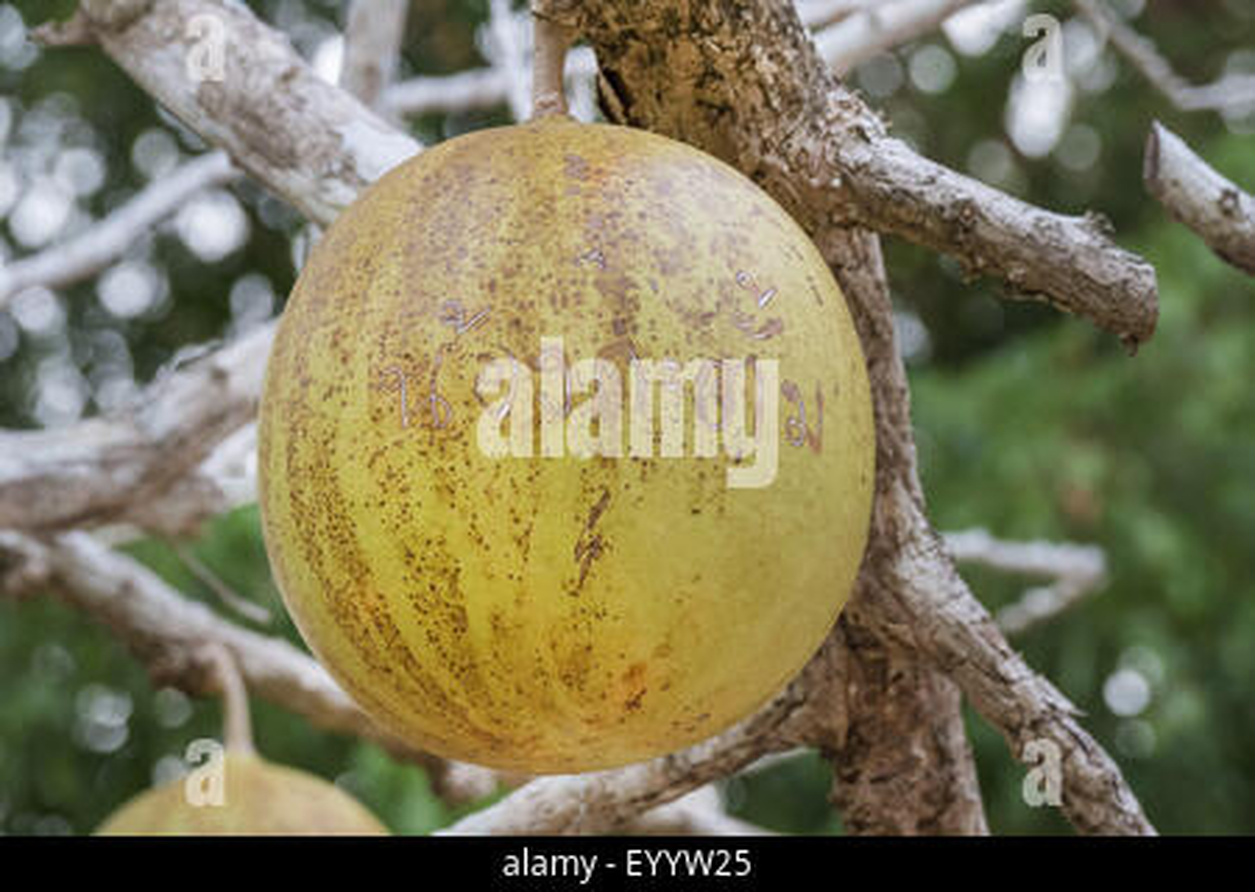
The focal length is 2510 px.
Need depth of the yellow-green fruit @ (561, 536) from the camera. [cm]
77.0 cm
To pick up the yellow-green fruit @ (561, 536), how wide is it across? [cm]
19.1 cm
